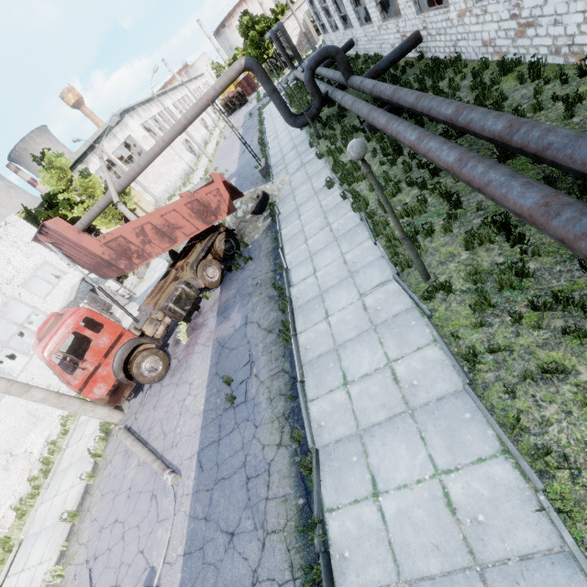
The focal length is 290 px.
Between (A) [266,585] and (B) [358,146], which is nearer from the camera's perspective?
(B) [358,146]

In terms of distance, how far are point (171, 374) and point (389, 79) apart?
57.2 ft

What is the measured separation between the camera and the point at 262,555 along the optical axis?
5.10m

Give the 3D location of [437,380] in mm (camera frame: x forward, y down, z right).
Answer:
(5082, 1501, 2501)

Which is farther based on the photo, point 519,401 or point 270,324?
point 270,324

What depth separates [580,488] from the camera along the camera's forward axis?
11.2 ft

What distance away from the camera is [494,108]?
319 inches

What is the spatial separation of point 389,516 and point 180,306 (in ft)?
31.1

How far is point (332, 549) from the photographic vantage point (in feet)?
14.9

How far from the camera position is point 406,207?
7840 mm

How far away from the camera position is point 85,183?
74.6 ft

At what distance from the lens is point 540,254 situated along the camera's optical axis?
17.2ft

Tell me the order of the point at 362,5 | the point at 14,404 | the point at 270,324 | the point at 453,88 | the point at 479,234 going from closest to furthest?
the point at 479,234 → the point at 270,324 → the point at 453,88 → the point at 14,404 → the point at 362,5

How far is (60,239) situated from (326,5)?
30.9m

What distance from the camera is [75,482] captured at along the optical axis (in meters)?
10.3

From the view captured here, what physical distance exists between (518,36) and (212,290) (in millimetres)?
13527

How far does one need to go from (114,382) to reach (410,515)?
9.38 m

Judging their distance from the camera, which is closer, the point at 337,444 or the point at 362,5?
the point at 337,444

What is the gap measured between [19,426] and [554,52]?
23559mm

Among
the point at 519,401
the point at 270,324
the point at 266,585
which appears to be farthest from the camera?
the point at 270,324

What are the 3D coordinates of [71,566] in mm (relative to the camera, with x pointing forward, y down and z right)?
(7895, 7339, -5983)

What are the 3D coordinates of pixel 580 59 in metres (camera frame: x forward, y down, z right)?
(7.54, -6.02, 7.37)

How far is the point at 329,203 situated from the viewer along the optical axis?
1140 cm
